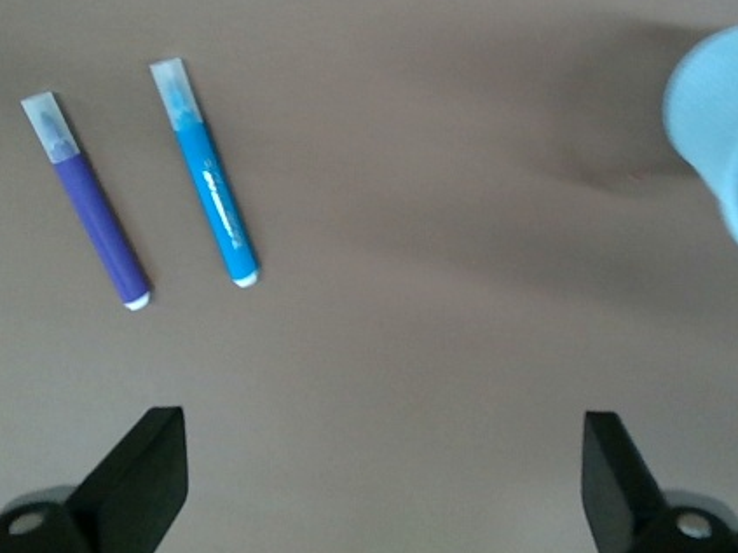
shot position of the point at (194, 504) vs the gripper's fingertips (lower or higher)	Lower.
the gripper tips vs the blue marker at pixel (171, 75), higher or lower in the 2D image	Lower.
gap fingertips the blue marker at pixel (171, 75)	24.7 centimeters.
